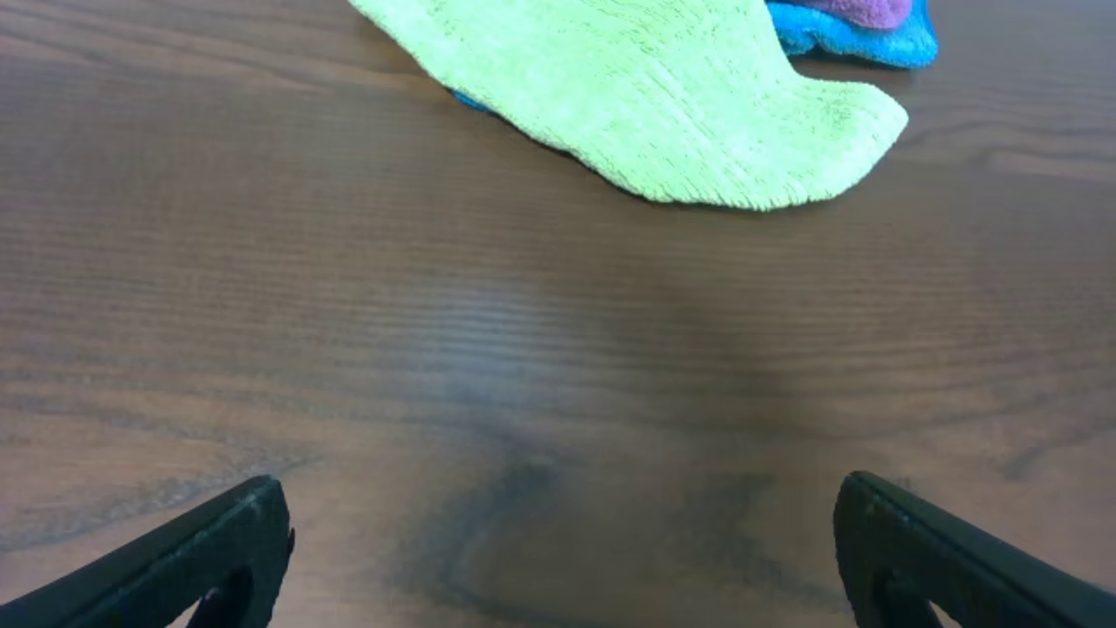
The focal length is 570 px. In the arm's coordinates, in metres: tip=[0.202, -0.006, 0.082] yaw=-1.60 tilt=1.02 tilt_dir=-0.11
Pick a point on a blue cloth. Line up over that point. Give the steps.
Blue cloth: pixel (904, 46)
Spot straight below the gripper: (511, 594)
Offset right in the image ≈ 0.222 m
Offset up in the image ≈ 0.304 m
Image right, in the arm's axes = (cos(yaw), sin(yaw)) = (cos(-1.60), sin(-1.60)) = (-0.029, -1.000)
Image up, in the arm's axes = (-sin(yaw), cos(yaw)) = (1.000, -0.029)
Move = offset right · image right + offset up · image up = 0.222 · (-0.029, -1.000) + 0.304 · (1.000, -0.029) = (0.298, -0.231) m
Target = tip + move = (0.202, -0.006) + (0.298, -0.231) = (0.500, -0.237) m
Length of the move = √(0.298² + (-0.231)²) = 0.377 m
Lined up already (within 0.02 m)? 0.377 ≥ 0.02, so no
